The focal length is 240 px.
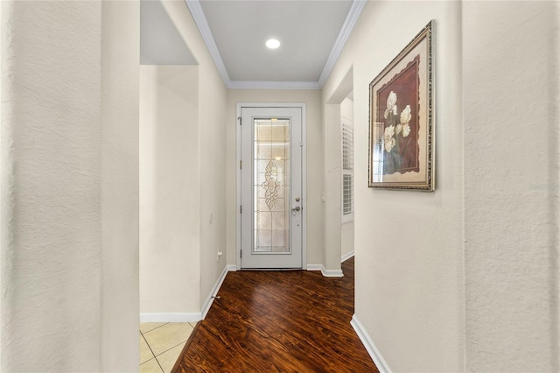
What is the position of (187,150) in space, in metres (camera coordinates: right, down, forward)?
(-0.79, -0.31, 2.02)

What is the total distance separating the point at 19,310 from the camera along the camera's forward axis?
0.54 metres

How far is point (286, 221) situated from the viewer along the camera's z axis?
132 inches

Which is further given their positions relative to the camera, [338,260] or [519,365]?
[338,260]

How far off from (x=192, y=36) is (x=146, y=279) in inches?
81.2

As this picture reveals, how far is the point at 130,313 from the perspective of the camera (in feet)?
3.43

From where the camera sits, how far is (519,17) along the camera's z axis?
23.0 inches

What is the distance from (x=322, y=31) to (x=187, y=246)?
2.27 meters

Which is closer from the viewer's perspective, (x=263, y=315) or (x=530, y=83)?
(x=530, y=83)

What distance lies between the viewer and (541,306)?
0.55 metres

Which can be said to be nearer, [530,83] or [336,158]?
[530,83]

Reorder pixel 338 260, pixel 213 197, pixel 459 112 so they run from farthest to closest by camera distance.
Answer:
1. pixel 338 260
2. pixel 213 197
3. pixel 459 112

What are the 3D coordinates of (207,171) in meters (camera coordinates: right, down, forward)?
(-0.71, -0.15, 2.32)

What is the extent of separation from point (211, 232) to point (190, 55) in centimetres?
162

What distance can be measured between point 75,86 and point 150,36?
123cm

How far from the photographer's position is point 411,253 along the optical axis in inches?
46.7

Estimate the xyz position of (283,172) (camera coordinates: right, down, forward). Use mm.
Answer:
(56, -192, 3336)

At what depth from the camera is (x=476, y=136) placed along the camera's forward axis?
0.71 metres

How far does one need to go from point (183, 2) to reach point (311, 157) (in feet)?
7.11

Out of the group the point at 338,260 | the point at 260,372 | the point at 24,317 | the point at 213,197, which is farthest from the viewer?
the point at 338,260

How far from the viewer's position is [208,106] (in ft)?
7.64

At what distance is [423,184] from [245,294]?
2130 mm

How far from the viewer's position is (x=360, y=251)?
5.97 ft
